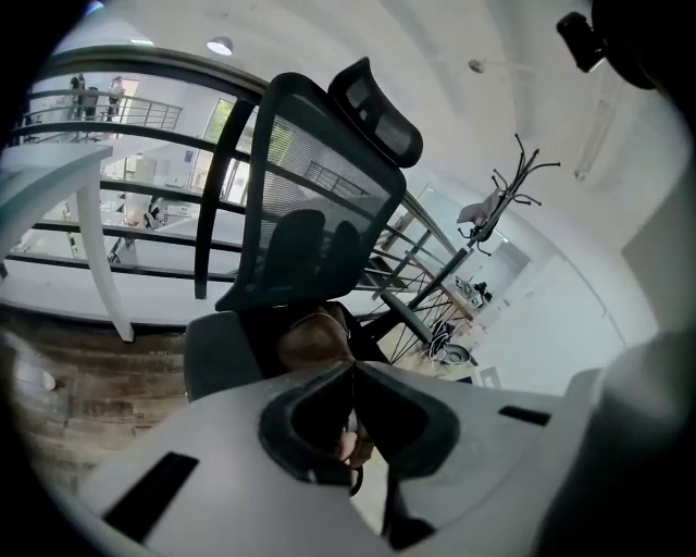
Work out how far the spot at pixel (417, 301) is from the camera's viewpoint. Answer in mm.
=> roughly 933 millimeters
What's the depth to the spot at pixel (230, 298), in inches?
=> roughly 12.5 inches
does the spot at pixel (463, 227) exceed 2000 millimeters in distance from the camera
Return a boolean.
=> true
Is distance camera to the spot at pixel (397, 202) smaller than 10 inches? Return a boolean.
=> false
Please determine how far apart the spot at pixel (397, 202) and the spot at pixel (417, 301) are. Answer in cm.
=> roughly 60.8 centimeters
